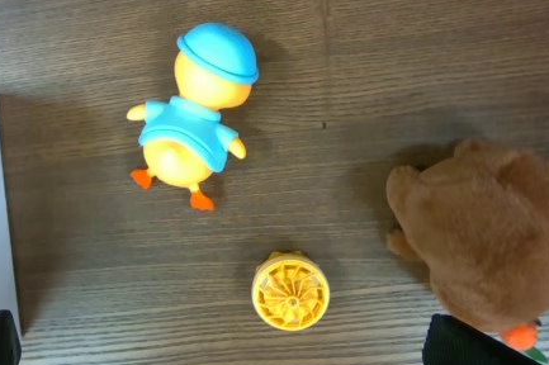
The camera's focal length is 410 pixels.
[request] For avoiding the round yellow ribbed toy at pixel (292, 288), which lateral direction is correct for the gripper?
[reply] Left.
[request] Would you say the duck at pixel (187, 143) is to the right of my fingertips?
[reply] No.
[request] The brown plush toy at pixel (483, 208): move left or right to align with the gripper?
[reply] Left.
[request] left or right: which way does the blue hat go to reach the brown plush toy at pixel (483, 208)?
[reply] Right.
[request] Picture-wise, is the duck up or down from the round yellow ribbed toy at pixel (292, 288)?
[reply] Up.
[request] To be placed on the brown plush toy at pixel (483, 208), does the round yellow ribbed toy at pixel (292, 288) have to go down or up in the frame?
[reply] Up.
